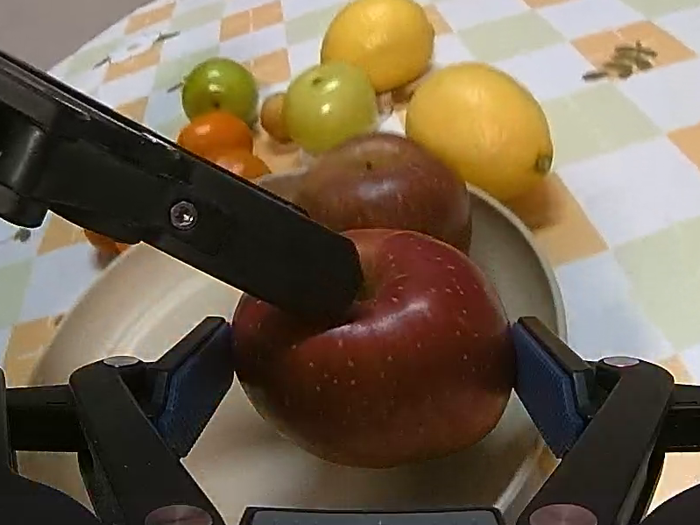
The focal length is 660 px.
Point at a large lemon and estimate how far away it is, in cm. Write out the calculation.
Location: (472, 115)
Edge pixels: (424, 79), (546, 174)
Size in the image = √((546 − 424)² + (174 − 79)²) = 155 px
True size ≈ 6.2 cm
Distance = focal length × true size ÷ size in the image = 660 × 6.2 ÷ 155 = 26.4 cm
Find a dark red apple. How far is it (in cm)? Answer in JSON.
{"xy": [409, 380], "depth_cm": 12.2}
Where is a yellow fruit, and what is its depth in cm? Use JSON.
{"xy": [385, 31], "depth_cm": 34.1}
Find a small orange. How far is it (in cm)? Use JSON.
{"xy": [215, 135], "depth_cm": 32.4}
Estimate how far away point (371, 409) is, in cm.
12.2
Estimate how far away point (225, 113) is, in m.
0.338
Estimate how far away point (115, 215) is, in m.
0.104
